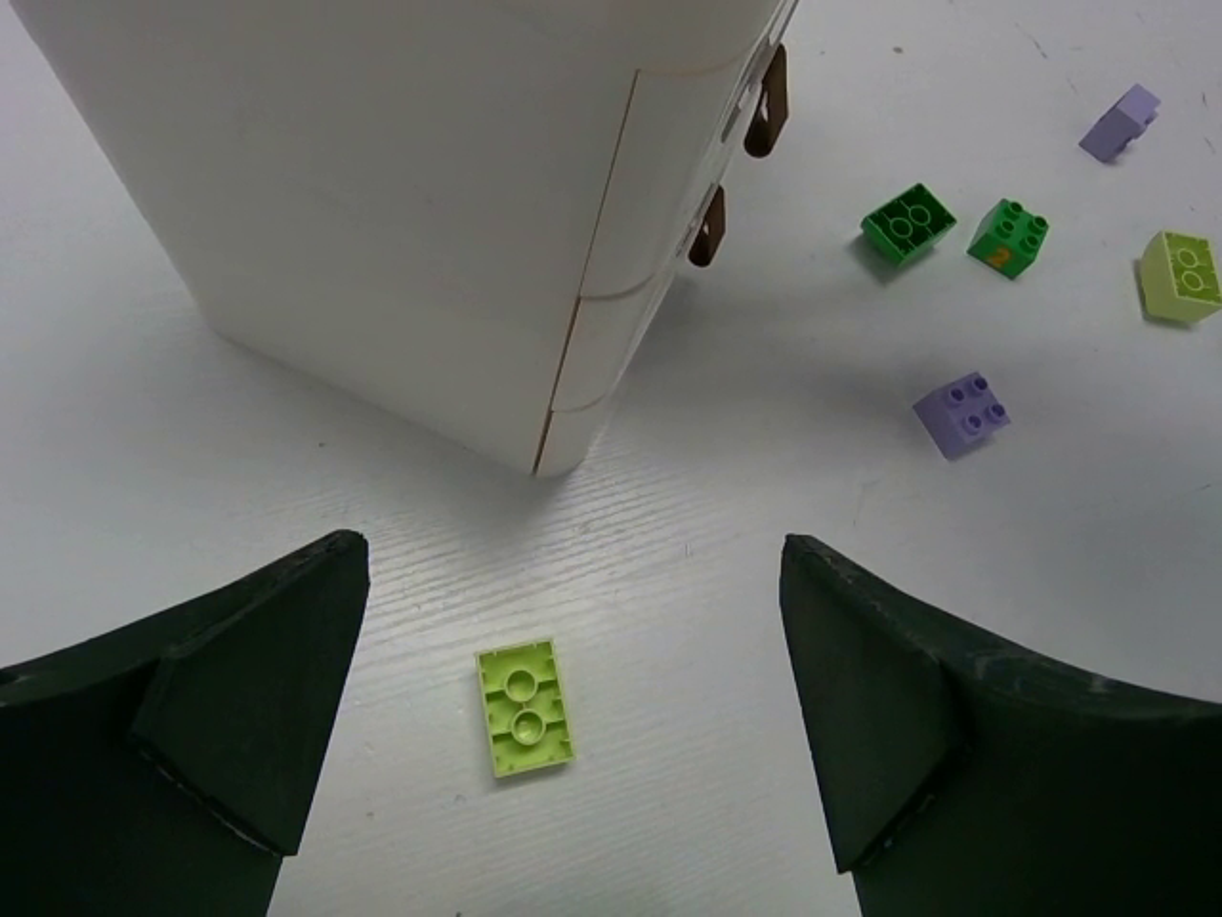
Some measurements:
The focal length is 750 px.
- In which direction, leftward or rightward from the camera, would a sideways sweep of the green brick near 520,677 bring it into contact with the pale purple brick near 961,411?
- rightward
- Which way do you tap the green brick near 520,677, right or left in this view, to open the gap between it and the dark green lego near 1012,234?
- left
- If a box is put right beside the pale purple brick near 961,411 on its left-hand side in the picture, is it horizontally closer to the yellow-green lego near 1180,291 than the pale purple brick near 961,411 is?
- no
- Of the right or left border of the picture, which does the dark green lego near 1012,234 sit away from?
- left
